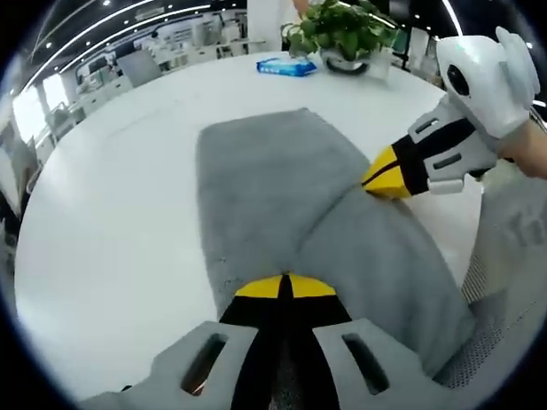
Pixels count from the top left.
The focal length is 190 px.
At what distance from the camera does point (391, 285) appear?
About 10.4 cm

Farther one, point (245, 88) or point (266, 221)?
Point (245, 88)

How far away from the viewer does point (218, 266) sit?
About 12.5 cm

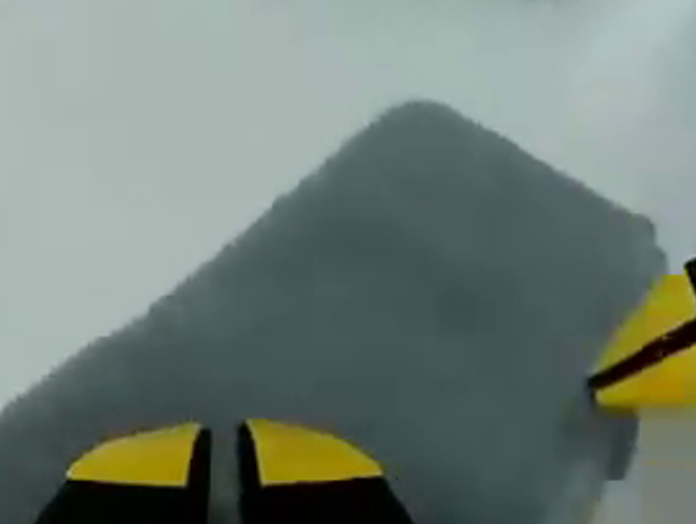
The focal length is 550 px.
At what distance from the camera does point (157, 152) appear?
About 26.2 cm

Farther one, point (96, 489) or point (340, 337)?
Point (340, 337)

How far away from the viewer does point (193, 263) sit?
About 22.1 cm

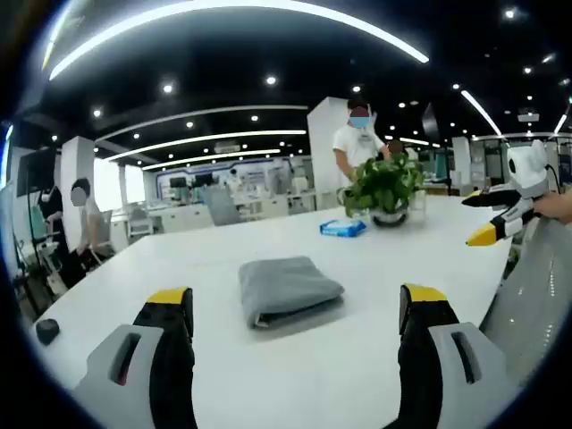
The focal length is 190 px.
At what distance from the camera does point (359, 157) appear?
About 166.3 cm

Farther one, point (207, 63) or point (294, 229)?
Point (207, 63)

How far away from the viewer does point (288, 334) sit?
About 24.0 cm

